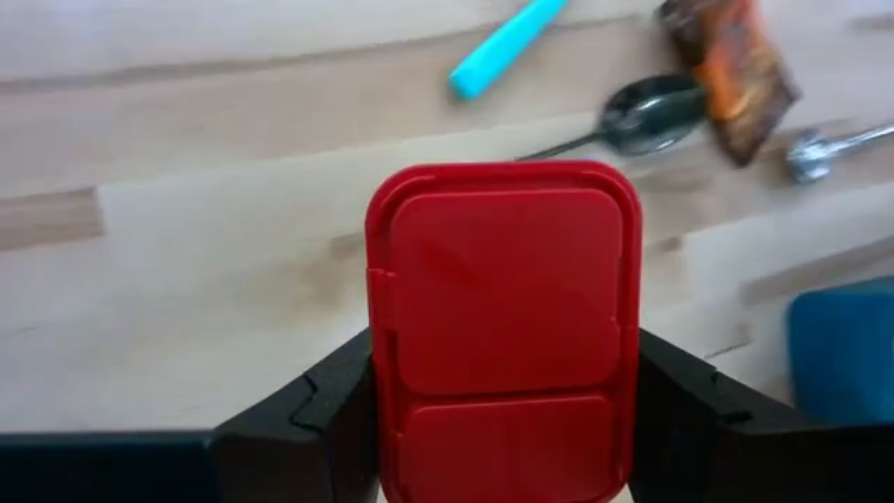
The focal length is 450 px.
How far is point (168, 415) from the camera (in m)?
0.21
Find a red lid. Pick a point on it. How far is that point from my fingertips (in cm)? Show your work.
Where the fingertips would meet: at (493, 335), depth ≈ 11.0 cm
Red lid: at (504, 329), depth ≈ 7.5 cm
Ahead = object depth - fingertip depth = 7.5 - 11.0 = -3.5 cm
Right of the fingertips ≈ -0.1 cm
Down from the fingertips ≈ -0.7 cm
Straight-line distance = √(ahead² + right² + down²) = √((-3.5)² + (-0.1)² + (-0.7)²) = 3.6 cm
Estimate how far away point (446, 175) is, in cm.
7.4
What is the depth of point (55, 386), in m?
0.20
